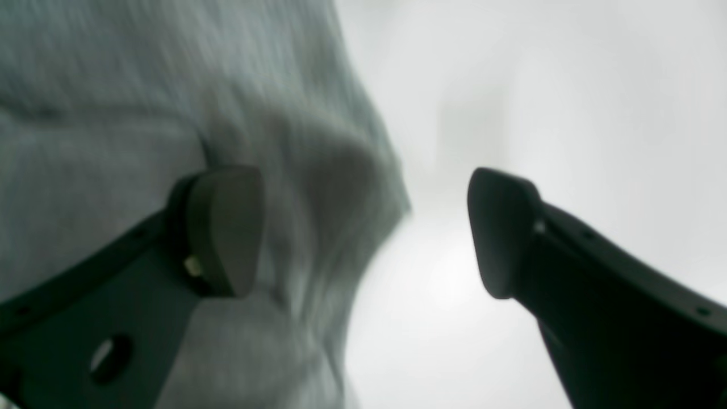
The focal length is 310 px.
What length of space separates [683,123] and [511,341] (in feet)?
0.668

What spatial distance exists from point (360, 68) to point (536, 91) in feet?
0.375

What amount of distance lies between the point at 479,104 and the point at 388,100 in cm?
5.8

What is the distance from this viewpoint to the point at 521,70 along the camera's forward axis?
0.195 meters

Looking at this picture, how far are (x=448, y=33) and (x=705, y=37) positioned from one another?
0.207m

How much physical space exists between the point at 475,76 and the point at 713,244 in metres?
0.233

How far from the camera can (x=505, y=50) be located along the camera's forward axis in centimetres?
19.2

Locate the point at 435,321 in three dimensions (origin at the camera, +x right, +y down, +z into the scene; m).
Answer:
(0.044, 0.072, 0.191)

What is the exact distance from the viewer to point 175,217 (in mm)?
70

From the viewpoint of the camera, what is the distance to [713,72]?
0.227 metres

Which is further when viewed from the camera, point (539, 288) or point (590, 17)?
point (590, 17)

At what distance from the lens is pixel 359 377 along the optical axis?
182 millimetres

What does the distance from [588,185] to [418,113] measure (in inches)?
5.09

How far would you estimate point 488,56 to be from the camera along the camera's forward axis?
190 mm

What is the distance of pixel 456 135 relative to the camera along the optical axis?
189 millimetres

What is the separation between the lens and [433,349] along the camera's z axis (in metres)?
0.191

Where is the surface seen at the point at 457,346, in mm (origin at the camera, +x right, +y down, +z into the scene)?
(59, 88, 194)

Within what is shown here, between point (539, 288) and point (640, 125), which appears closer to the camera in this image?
point (539, 288)

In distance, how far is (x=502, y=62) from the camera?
192 mm

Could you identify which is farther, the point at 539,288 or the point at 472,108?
the point at 472,108

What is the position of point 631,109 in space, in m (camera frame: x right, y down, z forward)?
(0.185, -0.066, 0.214)
